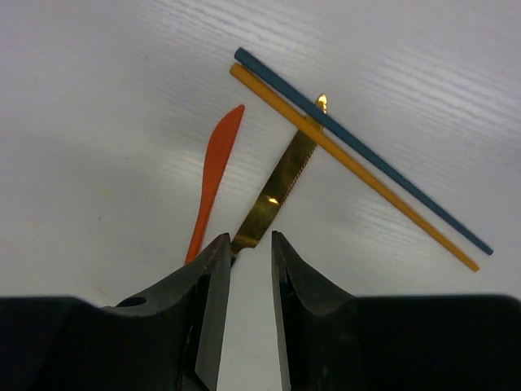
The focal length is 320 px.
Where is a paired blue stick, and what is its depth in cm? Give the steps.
Location: (383, 167)
Edge pixels: (236, 51), (492, 250)
Size in the image = √((492 - 236)² + (250 - 51)²) = 324 px
True size ≈ 19.0 cm
Depth = focal length · true size / size in the image = 320 · 19.0 / 324 = 18.8 cm
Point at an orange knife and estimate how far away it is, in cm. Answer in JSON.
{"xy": [213, 175], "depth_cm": 20.4}
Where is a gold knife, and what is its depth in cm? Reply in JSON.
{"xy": [281, 183], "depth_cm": 19.8}
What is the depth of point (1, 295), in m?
0.271
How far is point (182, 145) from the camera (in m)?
0.200
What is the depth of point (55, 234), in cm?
24.0
